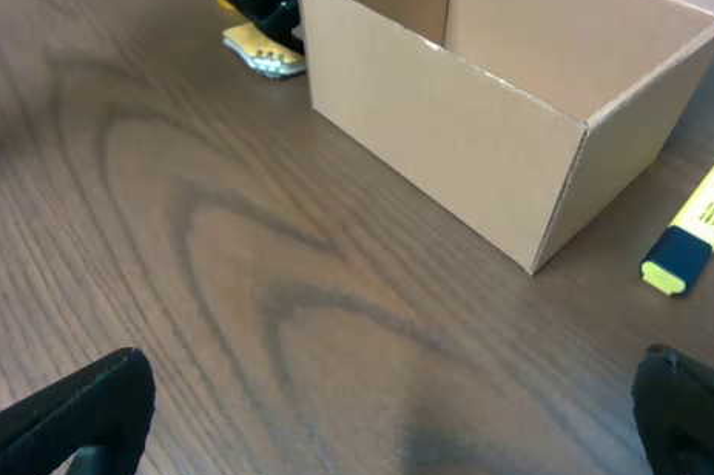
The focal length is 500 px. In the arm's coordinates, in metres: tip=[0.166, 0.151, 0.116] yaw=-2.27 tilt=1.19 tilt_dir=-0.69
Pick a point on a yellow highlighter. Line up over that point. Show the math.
Yellow highlighter: pixel (677, 258)
Where the gripper would land: below the image
Offset right in the image ≈ 0.146 m
Offset up in the image ≈ 0.117 m
Image right, in the arm's axes = (cos(yaw), sin(yaw)) = (cos(-2.27), sin(-2.27)) = (-0.644, -0.765)
Image up, in the arm's axes = (-sin(yaw), cos(yaw)) = (0.765, -0.644)
Move = offset right · image right + offset up · image up = 0.146 · (-0.644, -0.765) + 0.117 · (0.765, -0.644) = (-0.005, -0.187) m
New position = tip + move = (0.166, 0.151) + (-0.005, -0.187) = (0.161, -0.036) m
Distance to move = √((-0.005)² + (-0.187)²) = 0.187 m
Lined up before the move (within 0.02 m)? 0.187 ≥ 0.02, so no
